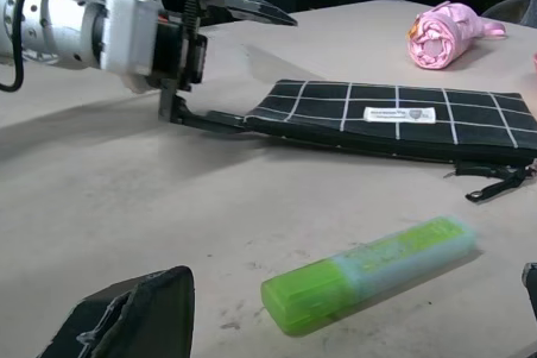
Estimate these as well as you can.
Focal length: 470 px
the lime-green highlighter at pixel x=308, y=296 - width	2.5cm.
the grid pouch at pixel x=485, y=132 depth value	33.2cm.
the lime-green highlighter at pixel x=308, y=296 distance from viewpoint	20.6cm.
